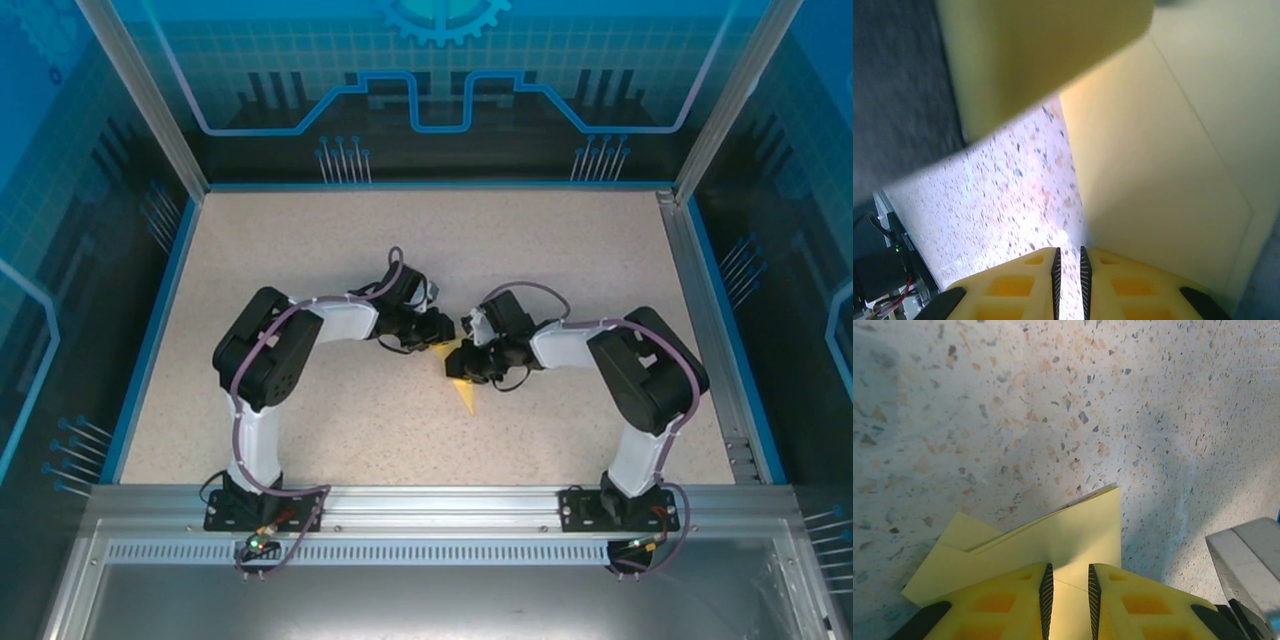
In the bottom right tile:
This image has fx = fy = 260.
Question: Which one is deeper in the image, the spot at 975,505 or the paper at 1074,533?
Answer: Ranking the paper at 1074,533 and the spot at 975,505 by depth, the farther comes out as the paper at 1074,533.

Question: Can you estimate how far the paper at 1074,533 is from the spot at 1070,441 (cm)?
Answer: Taking depth into account, the spot at 1070,441 and the paper at 1074,533 are 3 cm apart.

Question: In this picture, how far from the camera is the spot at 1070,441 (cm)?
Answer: Relative to the camera, the spot at 1070,441 sits at a depth of 9 cm.

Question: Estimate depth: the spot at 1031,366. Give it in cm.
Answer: The depth of the spot at 1031,366 is 7 cm.

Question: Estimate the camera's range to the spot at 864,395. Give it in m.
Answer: In camera coordinates, the spot at 864,395 has a depth of 0.05 m.

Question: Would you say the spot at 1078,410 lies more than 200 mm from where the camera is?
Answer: No

